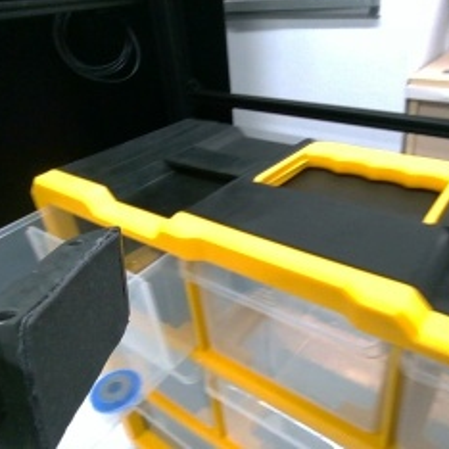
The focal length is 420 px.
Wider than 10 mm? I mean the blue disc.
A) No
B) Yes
B)
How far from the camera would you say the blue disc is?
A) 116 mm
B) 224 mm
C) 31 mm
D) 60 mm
B)
